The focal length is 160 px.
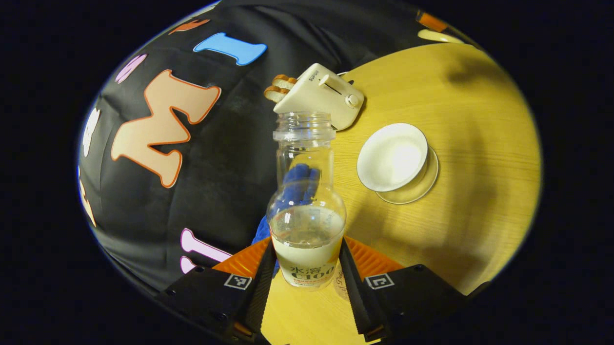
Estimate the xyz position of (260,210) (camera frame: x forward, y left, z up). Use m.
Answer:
(0.511, 0.161, -0.149)

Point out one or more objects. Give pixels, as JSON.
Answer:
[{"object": "water bottle", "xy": [307, 210]}]

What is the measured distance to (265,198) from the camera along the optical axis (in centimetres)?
51.7

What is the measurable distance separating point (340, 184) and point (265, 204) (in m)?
0.332

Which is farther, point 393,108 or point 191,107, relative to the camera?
point 191,107

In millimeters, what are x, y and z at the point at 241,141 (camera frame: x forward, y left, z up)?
(451, 207, 112)

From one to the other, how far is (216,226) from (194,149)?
288mm

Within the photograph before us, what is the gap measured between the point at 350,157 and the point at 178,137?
1.556 ft

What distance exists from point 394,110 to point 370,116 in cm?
6.0

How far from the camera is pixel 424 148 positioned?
12.4 cm

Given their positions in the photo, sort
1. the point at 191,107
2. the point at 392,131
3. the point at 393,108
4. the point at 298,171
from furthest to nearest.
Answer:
the point at 191,107 > the point at 393,108 > the point at 392,131 > the point at 298,171

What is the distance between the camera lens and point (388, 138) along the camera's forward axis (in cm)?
17.0

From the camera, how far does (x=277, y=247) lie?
0.105 meters

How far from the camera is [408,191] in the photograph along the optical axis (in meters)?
0.161

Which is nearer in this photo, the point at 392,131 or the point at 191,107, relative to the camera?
the point at 392,131

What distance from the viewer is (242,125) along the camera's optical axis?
1.452 feet

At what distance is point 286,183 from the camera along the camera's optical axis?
0.096 meters

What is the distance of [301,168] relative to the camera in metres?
0.092
